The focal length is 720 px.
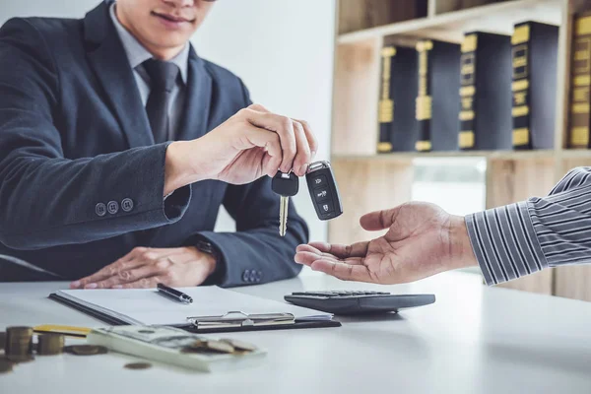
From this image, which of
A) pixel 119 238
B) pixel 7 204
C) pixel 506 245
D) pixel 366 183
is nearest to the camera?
pixel 506 245

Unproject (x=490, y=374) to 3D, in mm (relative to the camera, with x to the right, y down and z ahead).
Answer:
(217, 199, 806)

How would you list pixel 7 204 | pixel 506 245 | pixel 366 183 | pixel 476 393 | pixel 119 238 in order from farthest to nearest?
pixel 366 183 > pixel 119 238 > pixel 7 204 > pixel 506 245 > pixel 476 393

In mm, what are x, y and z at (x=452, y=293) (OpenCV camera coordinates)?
(343, 210, 1575)

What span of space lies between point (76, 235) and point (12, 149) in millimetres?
262

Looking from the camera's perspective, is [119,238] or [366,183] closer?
[119,238]

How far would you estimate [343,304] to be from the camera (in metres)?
1.12

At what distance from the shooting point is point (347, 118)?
101 inches

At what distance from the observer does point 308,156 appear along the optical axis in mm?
1222

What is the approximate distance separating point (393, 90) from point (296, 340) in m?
1.56

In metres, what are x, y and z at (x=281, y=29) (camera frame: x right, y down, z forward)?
(-0.05, -0.63, 2.71)

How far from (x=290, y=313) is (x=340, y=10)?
1700mm

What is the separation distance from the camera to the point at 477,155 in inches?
81.8

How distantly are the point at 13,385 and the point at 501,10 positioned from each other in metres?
1.72

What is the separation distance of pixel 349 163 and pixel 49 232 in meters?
1.35

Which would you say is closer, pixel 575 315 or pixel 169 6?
pixel 575 315

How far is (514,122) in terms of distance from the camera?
2.00 m

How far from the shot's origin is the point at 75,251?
5.80 feet

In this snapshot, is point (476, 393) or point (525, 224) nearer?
point (476, 393)

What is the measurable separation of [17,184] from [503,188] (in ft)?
4.51

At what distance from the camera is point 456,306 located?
135 centimetres

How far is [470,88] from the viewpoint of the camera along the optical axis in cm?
211

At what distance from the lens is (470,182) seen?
2703 mm
